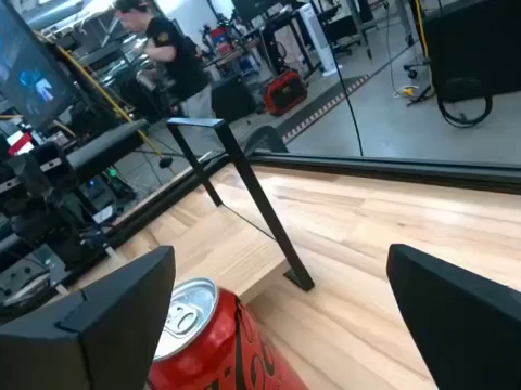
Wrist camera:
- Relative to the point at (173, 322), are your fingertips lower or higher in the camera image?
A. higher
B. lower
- A
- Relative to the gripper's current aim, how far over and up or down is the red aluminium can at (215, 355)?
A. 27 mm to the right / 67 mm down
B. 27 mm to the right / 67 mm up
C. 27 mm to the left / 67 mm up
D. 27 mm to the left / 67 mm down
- D
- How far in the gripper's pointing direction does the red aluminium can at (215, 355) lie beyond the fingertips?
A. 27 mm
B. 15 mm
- A
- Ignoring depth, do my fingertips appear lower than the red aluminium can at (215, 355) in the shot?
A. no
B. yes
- A
